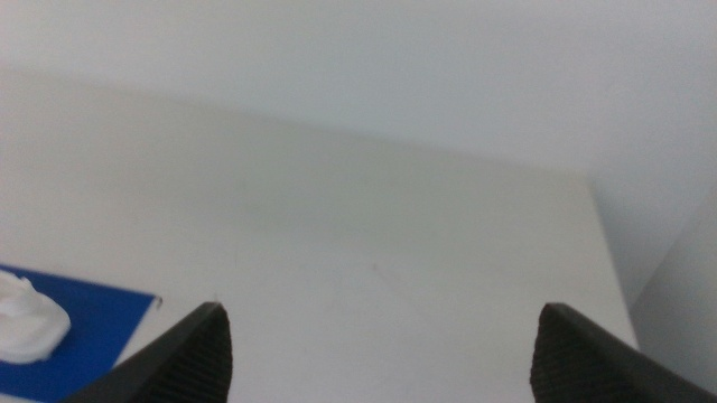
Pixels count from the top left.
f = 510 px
Query: Tell me whether the shoe @ (25, 319) sits left of the fingers. Write 1 for yes and 0 for no.
Result: 1
Query: How far forward of the tool tip is the shoe @ (25, 319), along the tool axis? In millimetres, please. Just the number.
Result: 201
